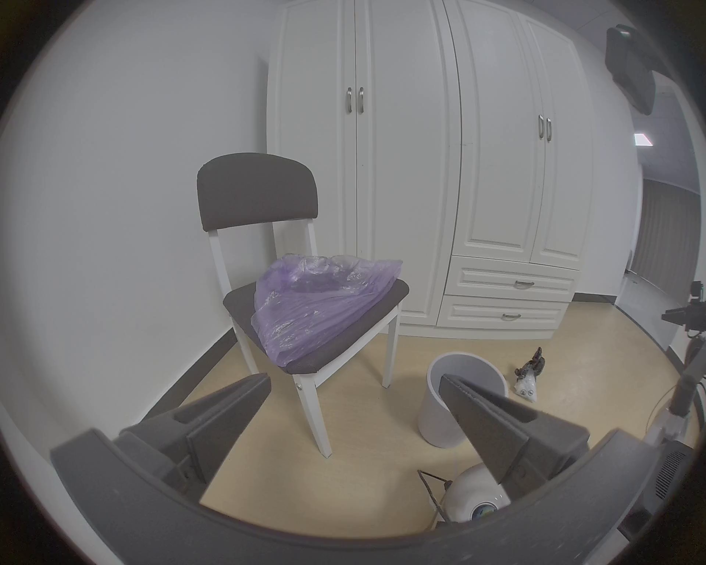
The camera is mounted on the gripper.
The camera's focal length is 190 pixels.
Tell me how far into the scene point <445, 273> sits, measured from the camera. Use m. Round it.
0.77 metres.
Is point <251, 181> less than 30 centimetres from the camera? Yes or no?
No.
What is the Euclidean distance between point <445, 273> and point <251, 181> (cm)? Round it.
79 centimetres.
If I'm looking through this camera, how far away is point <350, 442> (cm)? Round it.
48 centimetres.
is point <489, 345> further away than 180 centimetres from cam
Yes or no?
No.
